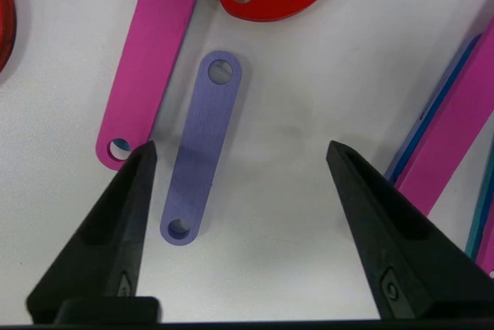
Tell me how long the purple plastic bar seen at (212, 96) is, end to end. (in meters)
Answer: roughly 0.086 meters
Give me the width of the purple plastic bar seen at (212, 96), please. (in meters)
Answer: roughly 0.017 meters
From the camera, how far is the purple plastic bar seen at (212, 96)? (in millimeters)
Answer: roughly 122 millimeters
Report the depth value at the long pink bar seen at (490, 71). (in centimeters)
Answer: roughly 12.1 centimeters
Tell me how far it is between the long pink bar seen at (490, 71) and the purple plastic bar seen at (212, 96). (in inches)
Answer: roughly 4.5 inches
